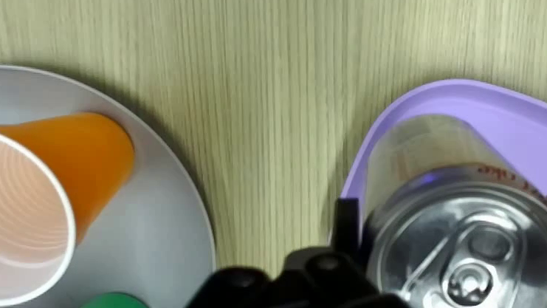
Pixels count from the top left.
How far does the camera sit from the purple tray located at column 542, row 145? 35 centimetres
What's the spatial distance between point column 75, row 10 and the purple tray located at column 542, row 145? 32 centimetres
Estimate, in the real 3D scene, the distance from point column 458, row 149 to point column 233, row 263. 28 centimetres
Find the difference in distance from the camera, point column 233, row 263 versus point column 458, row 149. 25 centimetres
